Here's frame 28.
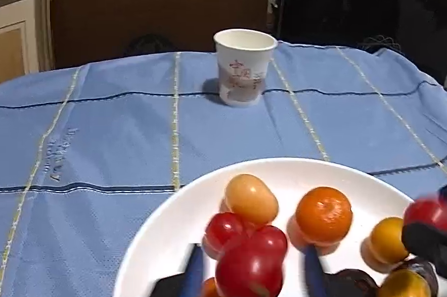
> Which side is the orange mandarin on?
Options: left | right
right
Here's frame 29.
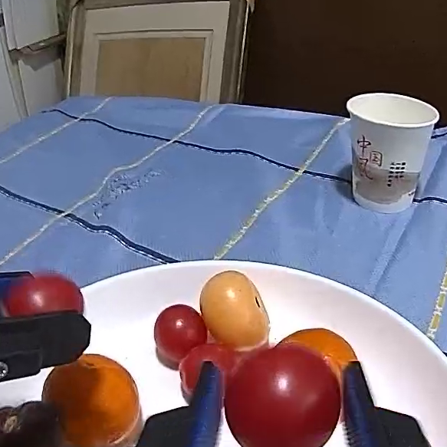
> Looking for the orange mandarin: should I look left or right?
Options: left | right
left
